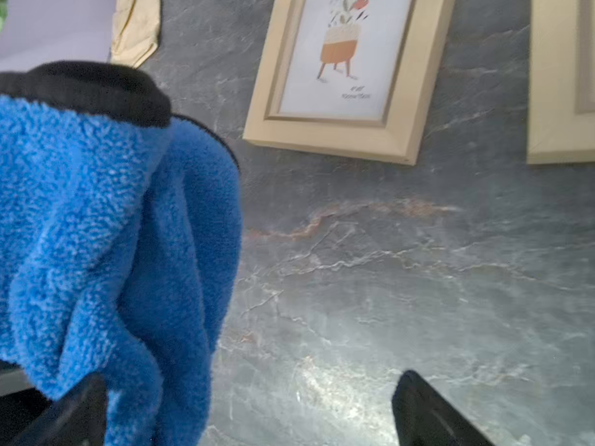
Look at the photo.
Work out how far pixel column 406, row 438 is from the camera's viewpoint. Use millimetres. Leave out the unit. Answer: 100
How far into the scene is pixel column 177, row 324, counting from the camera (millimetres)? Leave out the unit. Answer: 97
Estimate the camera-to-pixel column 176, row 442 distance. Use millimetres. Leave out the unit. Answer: 97
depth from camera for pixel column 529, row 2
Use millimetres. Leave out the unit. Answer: 204
